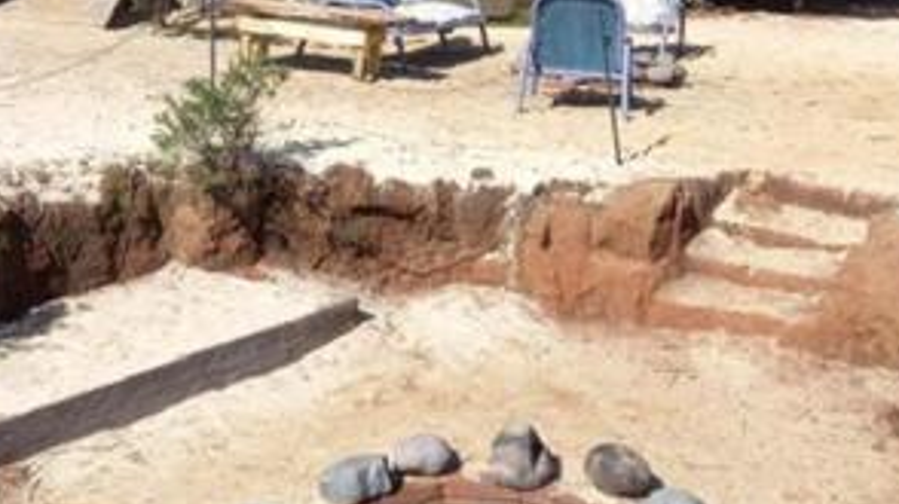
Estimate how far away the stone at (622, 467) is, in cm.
488.7
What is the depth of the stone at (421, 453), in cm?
493.4
